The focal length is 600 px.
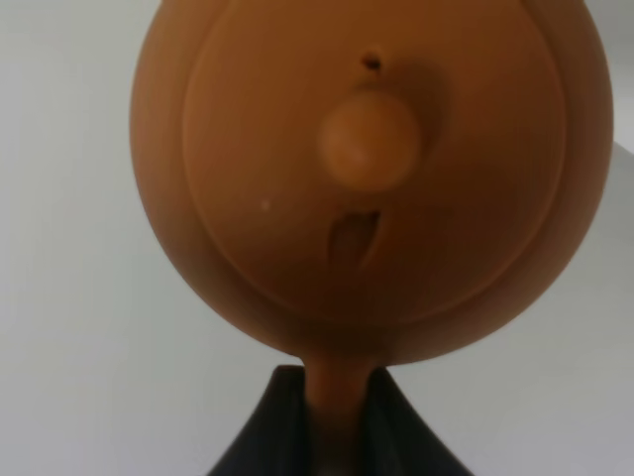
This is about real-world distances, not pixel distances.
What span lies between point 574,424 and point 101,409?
0.231 m

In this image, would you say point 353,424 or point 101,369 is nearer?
point 353,424

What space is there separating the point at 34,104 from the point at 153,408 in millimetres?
151

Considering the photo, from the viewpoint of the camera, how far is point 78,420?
0.295 meters

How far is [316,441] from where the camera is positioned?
9.8 cm

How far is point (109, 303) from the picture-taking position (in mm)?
273

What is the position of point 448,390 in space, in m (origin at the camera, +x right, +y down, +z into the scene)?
(0.064, 0.077, 0.298)

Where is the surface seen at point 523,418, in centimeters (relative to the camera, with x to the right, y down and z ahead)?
(10.1, 9.1, 29.9)

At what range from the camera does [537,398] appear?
0.299 metres

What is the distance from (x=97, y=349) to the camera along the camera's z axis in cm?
28.2

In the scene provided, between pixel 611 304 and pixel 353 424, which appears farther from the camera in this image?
pixel 611 304

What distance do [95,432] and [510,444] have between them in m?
0.204

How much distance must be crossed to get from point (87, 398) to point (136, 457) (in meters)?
0.040

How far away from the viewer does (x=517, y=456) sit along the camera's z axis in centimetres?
30.1

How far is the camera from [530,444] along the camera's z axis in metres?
0.300

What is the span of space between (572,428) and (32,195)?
27.2cm

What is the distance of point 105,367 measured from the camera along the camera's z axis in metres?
0.286

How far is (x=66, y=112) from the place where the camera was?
0.784 ft

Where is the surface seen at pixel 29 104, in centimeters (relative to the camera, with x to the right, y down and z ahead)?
(-11.3, -5.1, 23.8)

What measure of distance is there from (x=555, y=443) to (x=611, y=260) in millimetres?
94

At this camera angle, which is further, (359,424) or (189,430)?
(189,430)
